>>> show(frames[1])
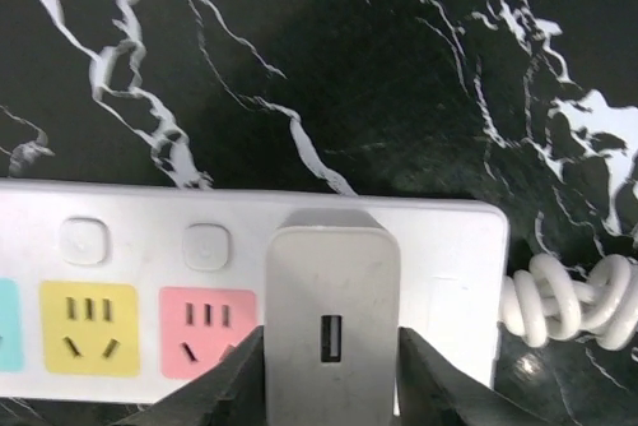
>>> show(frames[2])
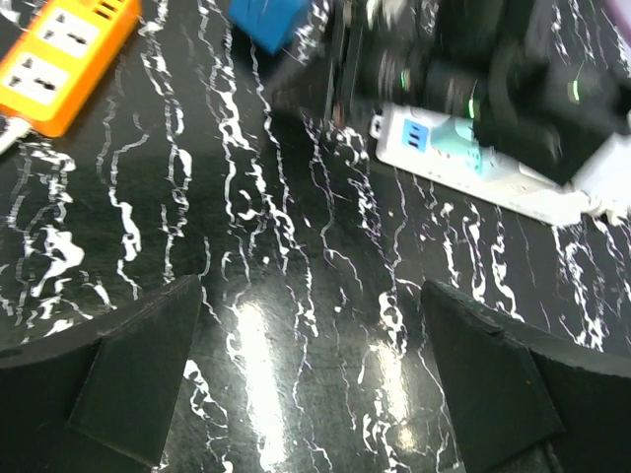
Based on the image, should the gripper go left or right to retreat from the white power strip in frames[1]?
Right
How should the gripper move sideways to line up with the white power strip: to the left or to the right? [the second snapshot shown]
Right
